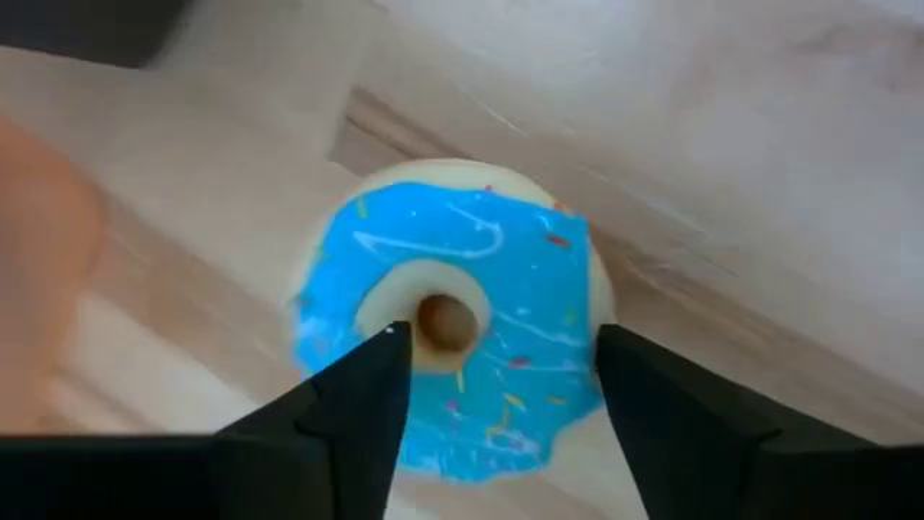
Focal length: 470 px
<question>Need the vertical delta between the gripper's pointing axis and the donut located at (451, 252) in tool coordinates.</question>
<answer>Seen from the wrist camera, the donut located at (451, 252) sits off the gripper axis vertically, at 21 millimetres up.</answer>
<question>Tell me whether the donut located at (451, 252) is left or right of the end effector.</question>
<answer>The donut located at (451, 252) lies to the gripper's left.</answer>
